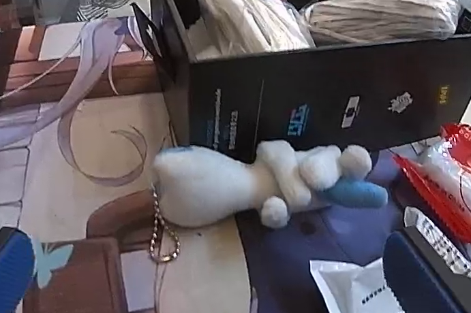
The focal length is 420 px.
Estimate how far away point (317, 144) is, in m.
0.203
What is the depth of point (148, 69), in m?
0.278
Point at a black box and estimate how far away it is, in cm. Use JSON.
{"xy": [388, 94], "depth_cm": 19.4}
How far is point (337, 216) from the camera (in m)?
0.191
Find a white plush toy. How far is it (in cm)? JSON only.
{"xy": [202, 186], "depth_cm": 16.8}
